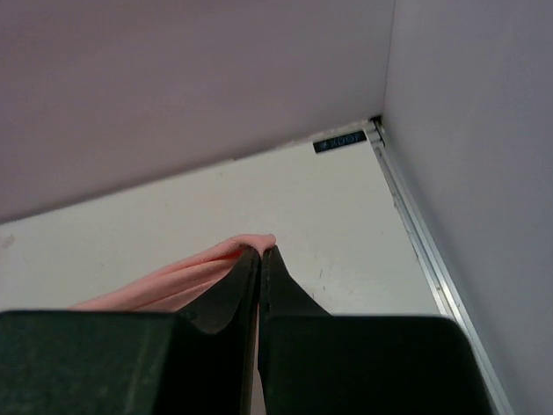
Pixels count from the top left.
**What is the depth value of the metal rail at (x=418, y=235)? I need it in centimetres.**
61.5 centimetres

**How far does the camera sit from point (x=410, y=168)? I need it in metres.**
0.667 metres

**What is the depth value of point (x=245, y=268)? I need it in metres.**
0.111 metres

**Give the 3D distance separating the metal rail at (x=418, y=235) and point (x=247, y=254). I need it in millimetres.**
557 millimetres

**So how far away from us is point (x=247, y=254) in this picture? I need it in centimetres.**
12.7 centimetres

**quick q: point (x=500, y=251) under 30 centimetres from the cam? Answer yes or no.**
No

